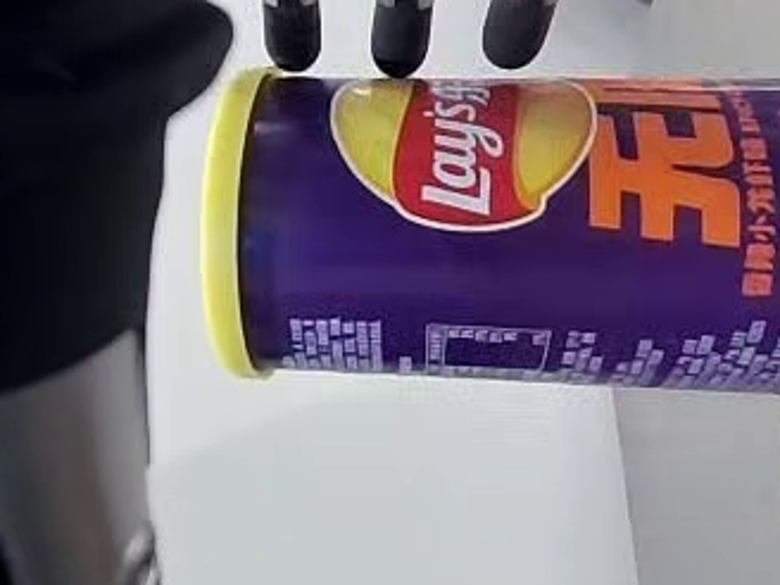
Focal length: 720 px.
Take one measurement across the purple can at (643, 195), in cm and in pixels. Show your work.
Physical size ~ 5.7 cm
Edge pixels: (642, 387), (645, 82)
Apparent size = sqrt((645 - 642)**2 + (387 - 82)**2) = 305 px
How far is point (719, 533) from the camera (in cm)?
41.9
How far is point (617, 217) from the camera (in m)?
0.124
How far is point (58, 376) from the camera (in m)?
0.062
